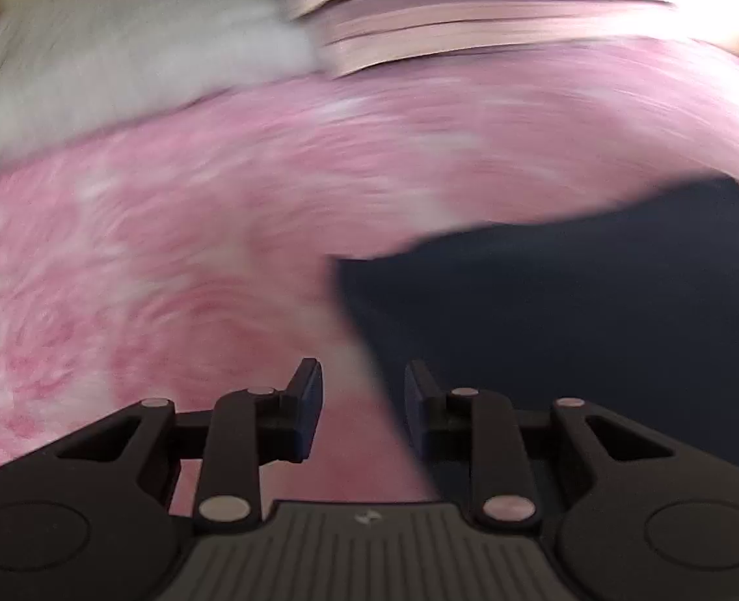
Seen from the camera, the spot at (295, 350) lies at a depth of 0.27 m.
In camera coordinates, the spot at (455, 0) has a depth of 0.54 m.
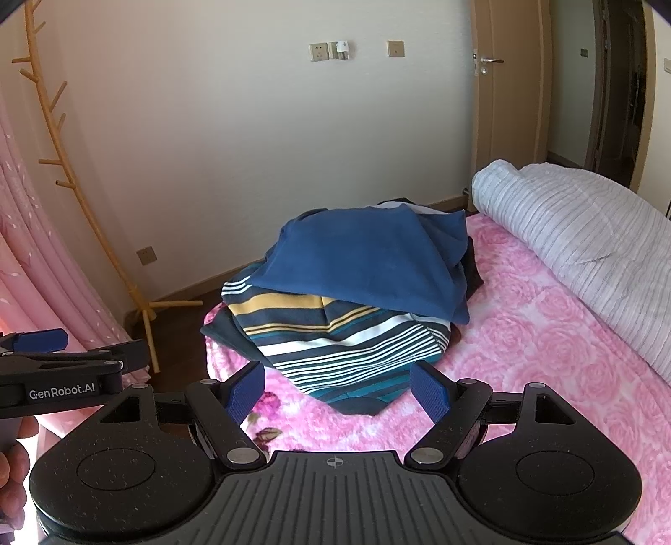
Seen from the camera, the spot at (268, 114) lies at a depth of 1.13 m.
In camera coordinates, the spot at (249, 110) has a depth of 1.09 m.
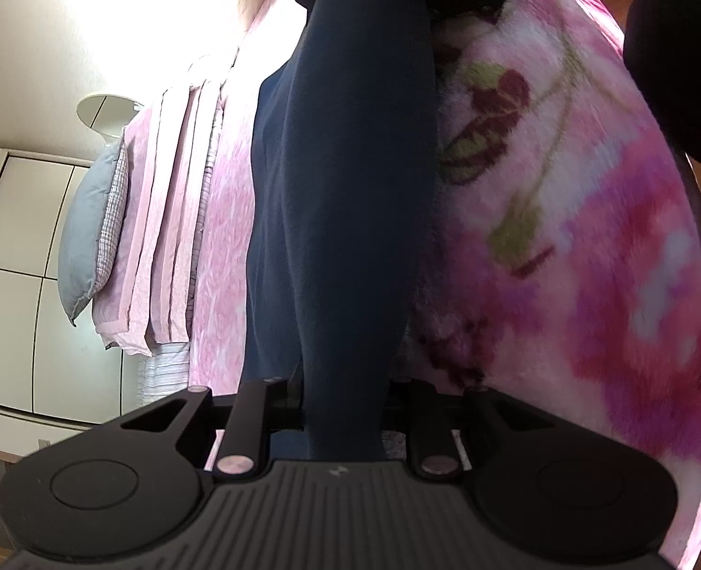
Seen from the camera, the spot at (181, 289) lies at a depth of 0.72 m.
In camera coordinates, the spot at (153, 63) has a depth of 1.05 m.
